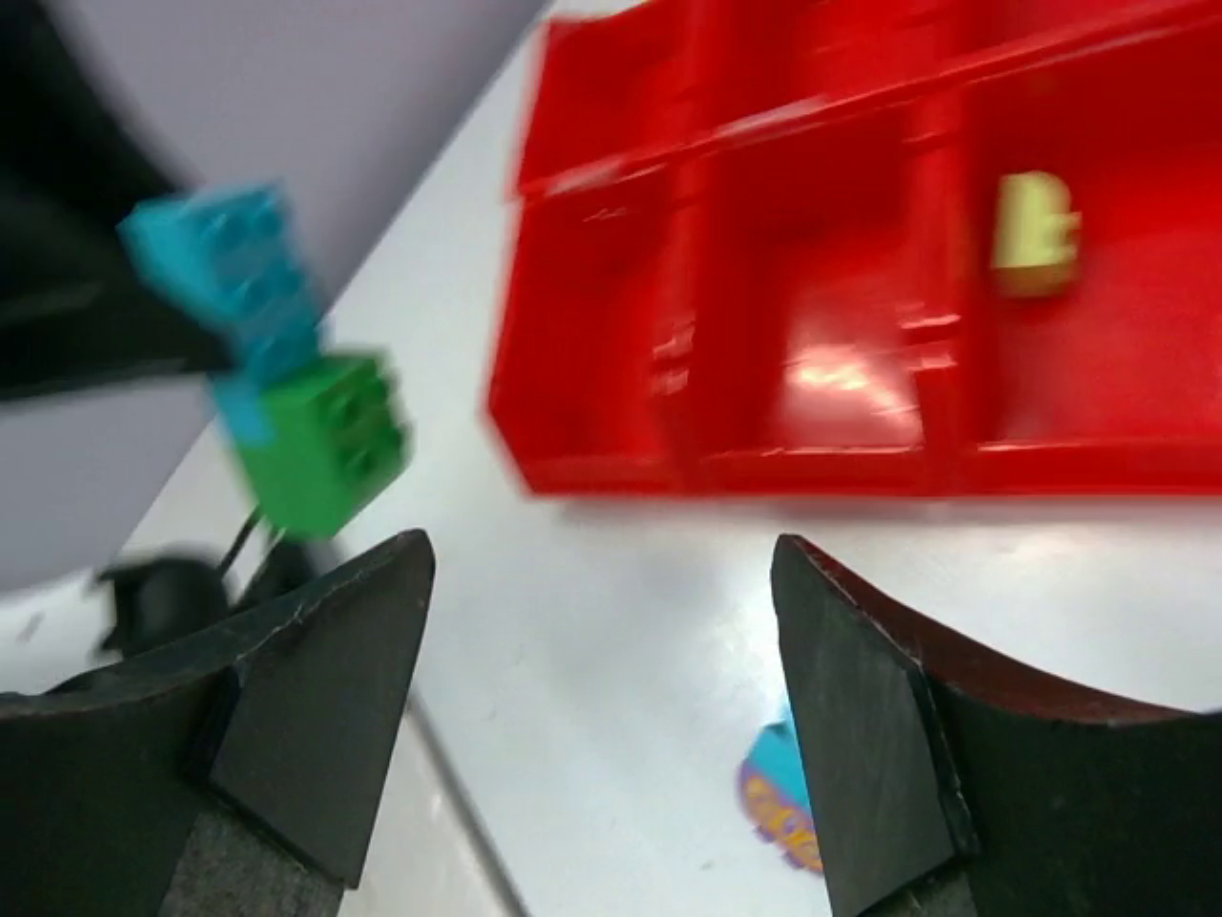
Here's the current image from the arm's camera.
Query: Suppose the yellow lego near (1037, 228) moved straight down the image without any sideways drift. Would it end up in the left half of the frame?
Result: no
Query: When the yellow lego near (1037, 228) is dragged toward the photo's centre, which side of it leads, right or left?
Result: left
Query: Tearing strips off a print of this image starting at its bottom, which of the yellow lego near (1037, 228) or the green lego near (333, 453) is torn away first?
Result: the green lego
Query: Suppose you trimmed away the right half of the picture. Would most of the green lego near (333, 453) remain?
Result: yes
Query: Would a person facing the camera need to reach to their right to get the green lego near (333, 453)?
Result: yes
